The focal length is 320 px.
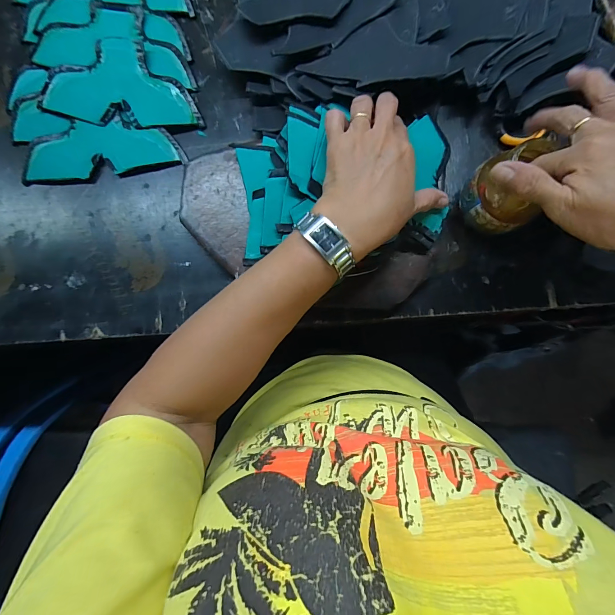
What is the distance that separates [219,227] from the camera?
13.23 inches

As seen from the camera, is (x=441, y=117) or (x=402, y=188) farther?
(x=441, y=117)

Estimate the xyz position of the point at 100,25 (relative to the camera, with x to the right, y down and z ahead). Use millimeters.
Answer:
(-224, -304, 348)

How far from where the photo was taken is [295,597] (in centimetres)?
14.7

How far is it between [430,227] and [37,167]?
0.423 meters

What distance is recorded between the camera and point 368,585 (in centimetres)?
14.4

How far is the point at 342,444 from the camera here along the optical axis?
24.0cm

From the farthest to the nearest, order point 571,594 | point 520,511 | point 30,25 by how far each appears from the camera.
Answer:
point 30,25
point 520,511
point 571,594

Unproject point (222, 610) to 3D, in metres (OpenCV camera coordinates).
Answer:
(-0.037, 0.132, 0.141)

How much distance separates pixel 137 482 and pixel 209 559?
0.065 metres

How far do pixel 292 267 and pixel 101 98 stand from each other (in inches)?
12.10

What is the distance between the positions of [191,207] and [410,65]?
0.260 meters

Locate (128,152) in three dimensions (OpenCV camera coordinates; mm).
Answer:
(-196, -170, 352)

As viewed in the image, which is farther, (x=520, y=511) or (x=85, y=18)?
(x=85, y=18)

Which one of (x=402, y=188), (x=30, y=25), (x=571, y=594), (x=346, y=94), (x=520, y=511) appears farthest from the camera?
(x=30, y=25)

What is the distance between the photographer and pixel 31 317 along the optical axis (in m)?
0.346

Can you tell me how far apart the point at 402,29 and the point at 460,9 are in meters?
0.074

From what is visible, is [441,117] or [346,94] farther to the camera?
[441,117]

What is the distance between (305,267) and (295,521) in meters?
0.160

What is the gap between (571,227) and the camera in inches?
9.36

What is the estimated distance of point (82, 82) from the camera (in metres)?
0.342

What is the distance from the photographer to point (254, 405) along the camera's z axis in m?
0.364

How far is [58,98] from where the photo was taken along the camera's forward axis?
34.5 cm
